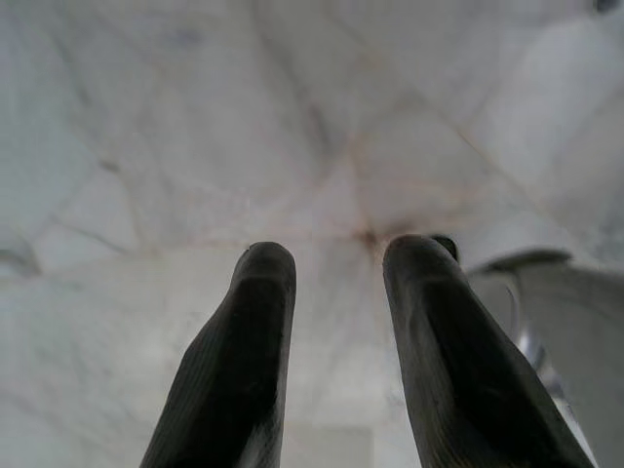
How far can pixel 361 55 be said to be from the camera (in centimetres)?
63.4

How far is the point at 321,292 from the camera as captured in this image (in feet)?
2.13

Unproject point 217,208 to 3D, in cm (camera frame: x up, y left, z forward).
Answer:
(4.0, 16.1, 65.6)

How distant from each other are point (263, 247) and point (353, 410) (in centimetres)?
63.1

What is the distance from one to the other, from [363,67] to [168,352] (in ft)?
1.88

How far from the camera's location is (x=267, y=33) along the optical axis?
2.116 ft

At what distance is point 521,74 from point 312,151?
34.7 centimetres

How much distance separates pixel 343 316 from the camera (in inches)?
25.48

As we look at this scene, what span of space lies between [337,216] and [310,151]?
115 mm

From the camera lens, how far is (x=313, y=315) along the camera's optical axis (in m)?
0.65

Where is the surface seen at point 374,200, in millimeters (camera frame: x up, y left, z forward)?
(52, -95, 638)

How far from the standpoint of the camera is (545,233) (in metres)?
0.62

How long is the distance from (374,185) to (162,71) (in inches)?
15.93

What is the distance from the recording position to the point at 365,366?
64.9cm

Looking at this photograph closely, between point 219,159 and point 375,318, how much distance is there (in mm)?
364

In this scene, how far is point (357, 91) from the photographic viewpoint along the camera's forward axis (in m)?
0.64

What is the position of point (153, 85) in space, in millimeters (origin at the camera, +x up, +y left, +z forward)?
(248, 273, 666)

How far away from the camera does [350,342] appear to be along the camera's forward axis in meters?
0.65
